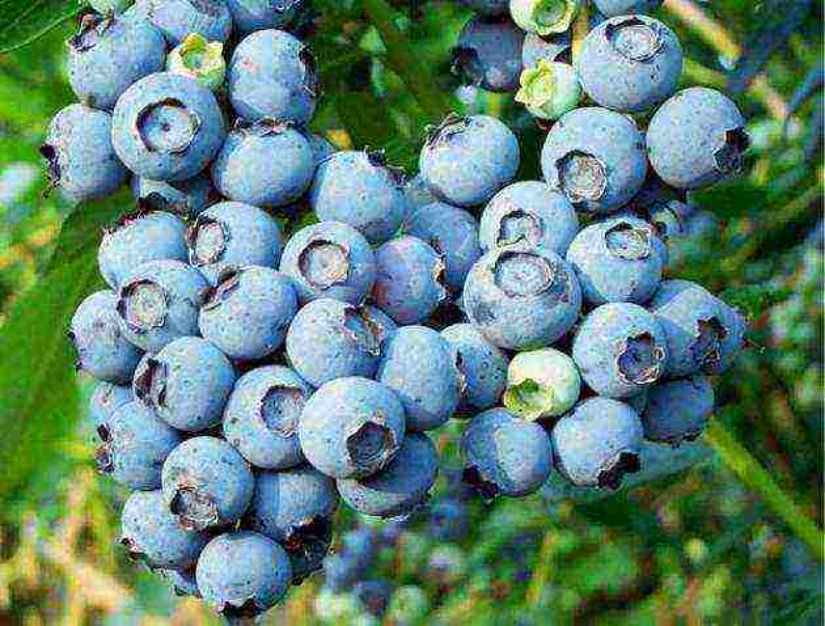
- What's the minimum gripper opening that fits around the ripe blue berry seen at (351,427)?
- 1.5 cm
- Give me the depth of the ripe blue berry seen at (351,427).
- 25.9 cm
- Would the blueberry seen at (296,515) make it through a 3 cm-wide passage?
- yes
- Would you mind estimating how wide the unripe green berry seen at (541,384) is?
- 1.2 cm
